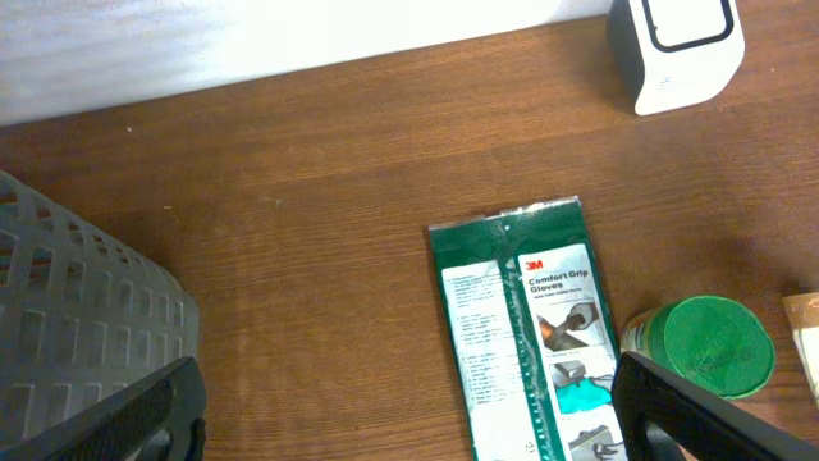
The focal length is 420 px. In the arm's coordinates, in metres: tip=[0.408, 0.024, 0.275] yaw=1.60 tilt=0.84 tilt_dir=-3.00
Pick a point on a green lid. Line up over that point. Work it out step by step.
Green lid: pixel (712, 341)
Spot straight below the gripper: (450, 389)
Gap right in the image ~ 0.176 m
Gap up in the image ~ 0.029 m
Image right, in the arm's axes = (cos(yaw), sin(yaw)) = (cos(1.60), sin(1.60)) = (-0.029, 1.000)
Image up, in the arm's axes = (-sin(yaw), cos(yaw)) = (-1.000, -0.029)
Move = gap right * image right + gap up * image up = 0.176 * (-0.029, 1.000) + 0.029 * (-1.000, -0.029) = (-0.034, 0.175) m
Goal = tip + move = (0.408, 0.024) + (-0.034, 0.175) = (0.374, 0.199) m
Distance to move = sqrt((-0.034)**2 + 0.175**2) = 0.178 m
Already lined up (within 0.02 m)? 0.178 >= 0.02, so no
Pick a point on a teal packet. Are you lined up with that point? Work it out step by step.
Teal packet: pixel (518, 281)
Spot straight below the gripper: (450, 389)
Gap right in the image ~ 0.064 m
Gap up in the image ~ 0.090 m
Image right, in the arm's axes = (cos(yaw), sin(yaw)) = (cos(1.60), sin(1.60)) = (-0.029, 1.000)
Image up, in the arm's axes = (-sin(yaw), cos(yaw)) = (-1.000, -0.029)
Move = gap right * image right + gap up * image up = 0.064 * (-0.029, 1.000) + 0.090 * (-1.000, -0.029) = (-0.092, 0.061) m
Goal = tip + move = (0.408, 0.024) + (-0.092, 0.061) = (0.316, 0.085) m
Distance to move = sqrt((-0.092)**2 + 0.061**2) = 0.110 m
Lined up (within 0.02 m)? 0.110 >= 0.02, so no
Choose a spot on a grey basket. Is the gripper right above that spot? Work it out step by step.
Grey basket: pixel (100, 314)
Spot straight below the gripper: (450, 389)
Gap right in the image ~ -0.213 m
Gap up in the image ~ 0.041 m
Image right, in the arm's axes = (cos(yaw), sin(yaw)) = (cos(1.60), sin(1.60)) = (-0.029, 1.000)
Image up, in the arm's axes = (-sin(yaw), cos(yaw)) = (-1.000, -0.029)
Move = gap right * image right + gap up * image up = -0.213 * (-0.029, 1.000) + 0.041 * (-1.000, -0.029) = (-0.035, -0.214) m
Goal = tip + move = (0.408, 0.024) + (-0.035, -0.214) = (0.373, -0.190) m
Distance to move = sqrt((-0.035)**2 + (-0.214)**2) = 0.217 m
Lined up (within 0.02 m)? 0.217 >= 0.02, so no
